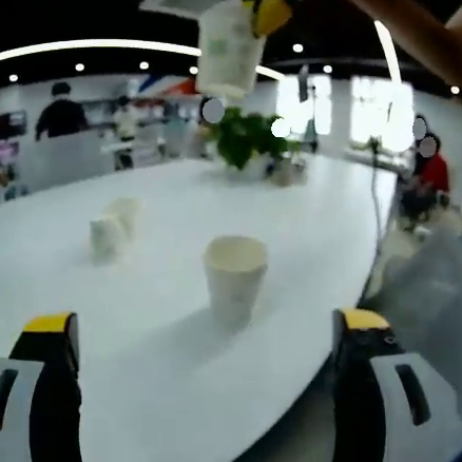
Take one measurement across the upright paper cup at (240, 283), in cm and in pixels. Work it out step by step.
True size ~ 5.7 cm
Opposite edges: (208, 283), (261, 283)
Size in pixels = 261 - 208 = 53 px
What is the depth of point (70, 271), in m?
0.36
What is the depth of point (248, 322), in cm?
26.1
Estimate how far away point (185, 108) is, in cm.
551.1
